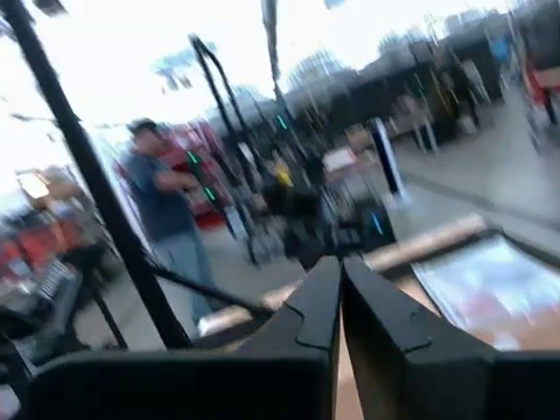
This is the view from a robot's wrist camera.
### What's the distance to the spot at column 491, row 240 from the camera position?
Approx. 750 millimetres.

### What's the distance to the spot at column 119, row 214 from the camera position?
Approx. 741 millimetres.

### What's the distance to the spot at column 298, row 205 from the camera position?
Approx. 618 millimetres.

